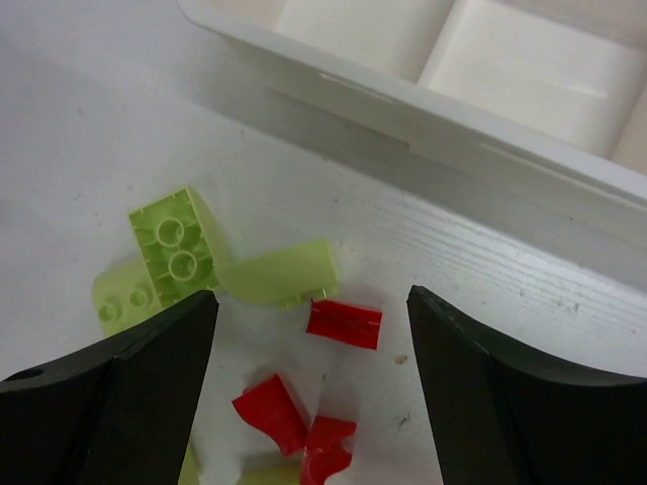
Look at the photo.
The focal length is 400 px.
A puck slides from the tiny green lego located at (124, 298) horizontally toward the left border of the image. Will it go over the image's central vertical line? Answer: no
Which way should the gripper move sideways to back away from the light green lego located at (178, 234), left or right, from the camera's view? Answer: right
